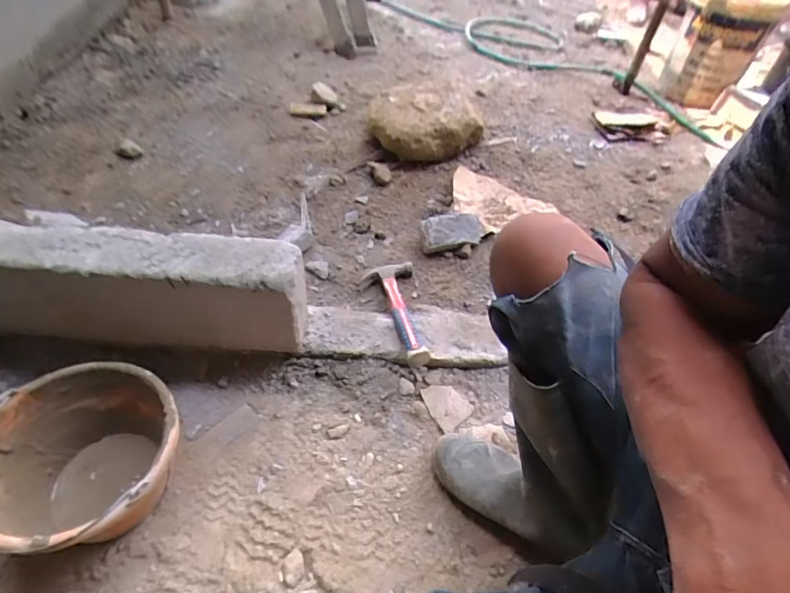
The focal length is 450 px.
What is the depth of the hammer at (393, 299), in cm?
93.5
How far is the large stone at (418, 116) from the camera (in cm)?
137.9
